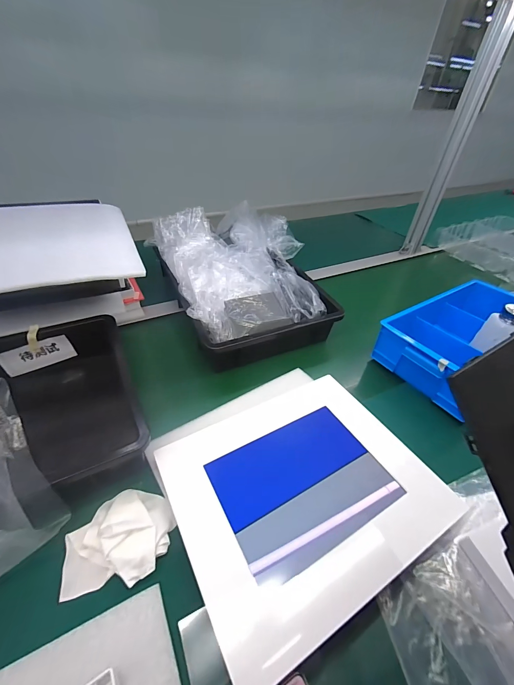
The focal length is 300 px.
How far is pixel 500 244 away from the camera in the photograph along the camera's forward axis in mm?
1009

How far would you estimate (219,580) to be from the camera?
0.29m

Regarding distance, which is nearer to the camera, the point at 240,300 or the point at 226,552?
the point at 226,552

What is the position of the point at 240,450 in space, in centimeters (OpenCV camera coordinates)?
(-2.2, 14.7, 40.9)

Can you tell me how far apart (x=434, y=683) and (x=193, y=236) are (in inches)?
31.27

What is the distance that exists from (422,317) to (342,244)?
782 millimetres

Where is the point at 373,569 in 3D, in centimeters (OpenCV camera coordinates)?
(11.9, 23.2, 30.8)

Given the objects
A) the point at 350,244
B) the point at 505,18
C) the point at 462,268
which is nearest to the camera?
the point at 505,18

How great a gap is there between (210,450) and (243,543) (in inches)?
4.63

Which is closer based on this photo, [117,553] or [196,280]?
[117,553]

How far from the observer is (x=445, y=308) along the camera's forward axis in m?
0.65

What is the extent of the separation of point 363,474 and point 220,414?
0.22 m

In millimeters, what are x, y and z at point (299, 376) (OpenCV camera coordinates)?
(77, 61, 546)

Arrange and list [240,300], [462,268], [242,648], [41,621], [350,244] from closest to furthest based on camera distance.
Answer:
[242,648]
[41,621]
[240,300]
[462,268]
[350,244]

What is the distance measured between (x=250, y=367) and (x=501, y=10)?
90.2 cm

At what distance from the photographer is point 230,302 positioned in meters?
0.54

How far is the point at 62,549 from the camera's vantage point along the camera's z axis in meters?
0.32

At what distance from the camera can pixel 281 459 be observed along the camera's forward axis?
0.40 meters

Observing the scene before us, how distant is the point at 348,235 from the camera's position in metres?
1.27

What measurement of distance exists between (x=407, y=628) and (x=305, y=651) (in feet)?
0.38

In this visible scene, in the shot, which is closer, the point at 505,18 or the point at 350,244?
the point at 505,18

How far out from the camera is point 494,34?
64.7 centimetres

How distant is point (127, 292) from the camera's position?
0.63 m
